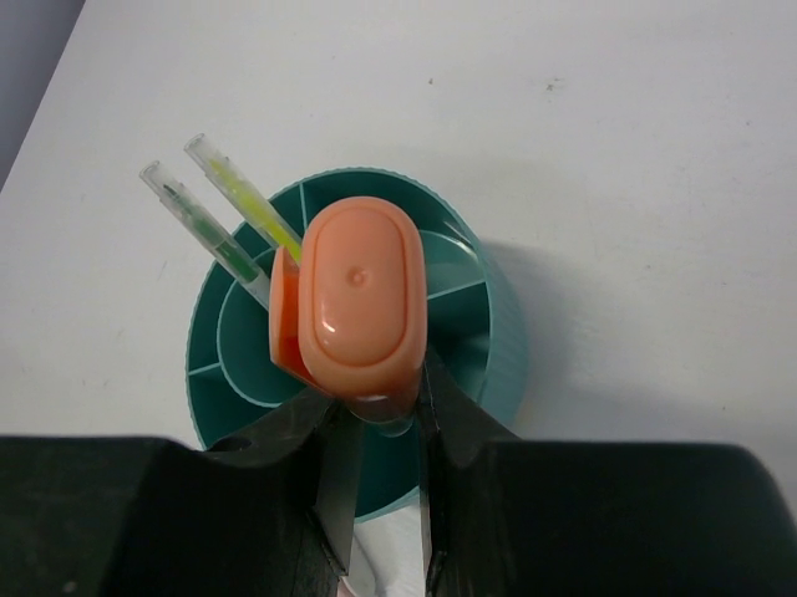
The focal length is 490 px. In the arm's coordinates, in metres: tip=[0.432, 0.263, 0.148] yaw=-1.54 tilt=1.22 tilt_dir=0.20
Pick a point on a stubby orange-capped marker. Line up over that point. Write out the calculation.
Stubby orange-capped marker: pixel (363, 300)
Spot straight below the gripper: (390, 357)
Offset right in the picture ≈ 0.025 m, after correcting for the viewing angle (in raw pixels, the point is left of the landing spot)
Offset up in the picture ≈ -0.001 m
Picture right, in the arm's axes = (cos(yaw), sin(yaw)) = (cos(-1.54), sin(-1.54)) = (0.031, -1.000)
Picture up, in the arm's axes = (-sin(yaw), cos(yaw)) = (1.000, 0.031)
Move = offset right × picture right + offset up × picture up = 0.025 × (0.031, -1.000) + (-0.001) × (1.000, 0.031) = (0.000, -0.025) m
New position = tip + move = (0.432, 0.263) + (0.000, -0.025) = (0.432, 0.238) m
Length of the move = √(0.000² + (-0.025)²) = 0.025 m
Lined up already (within 0.02 m)? 0.025 ≥ 0.02, so no
